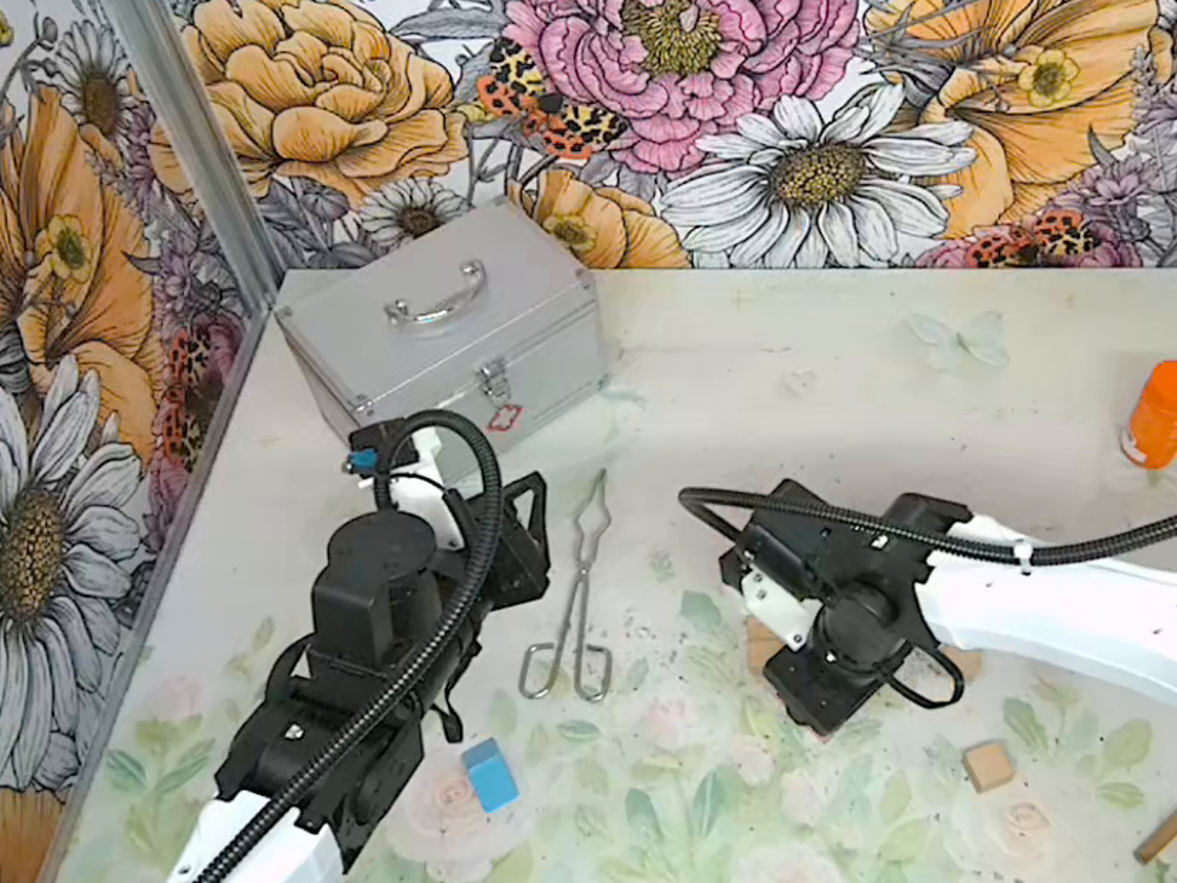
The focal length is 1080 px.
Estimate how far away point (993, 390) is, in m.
1.145
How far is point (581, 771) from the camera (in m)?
0.878
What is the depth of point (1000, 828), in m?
0.852
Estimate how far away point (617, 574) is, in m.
0.984
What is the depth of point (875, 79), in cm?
107.2
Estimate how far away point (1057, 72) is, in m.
1.073
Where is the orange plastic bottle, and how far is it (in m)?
(1176, 391), 1.015 m
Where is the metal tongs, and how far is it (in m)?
(592, 659), 0.932 m
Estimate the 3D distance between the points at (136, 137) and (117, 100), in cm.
3.9
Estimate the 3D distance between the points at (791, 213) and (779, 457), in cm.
29.3
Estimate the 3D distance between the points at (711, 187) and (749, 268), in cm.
12.6
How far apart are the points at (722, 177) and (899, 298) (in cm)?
24.3
